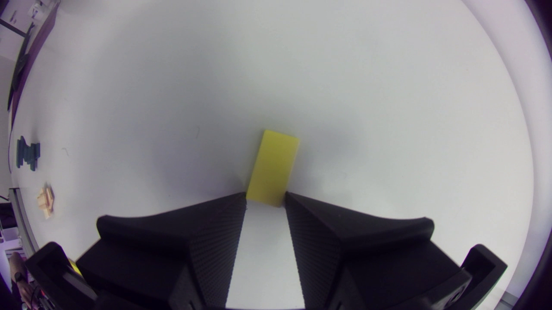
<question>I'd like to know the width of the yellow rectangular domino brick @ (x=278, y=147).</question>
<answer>Around 2.2 cm across.</answer>
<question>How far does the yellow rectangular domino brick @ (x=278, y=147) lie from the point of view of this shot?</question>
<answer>Depth: 11.7 cm.</answer>
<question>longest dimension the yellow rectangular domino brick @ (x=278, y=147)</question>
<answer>Best guess, 4.4 cm.</answer>
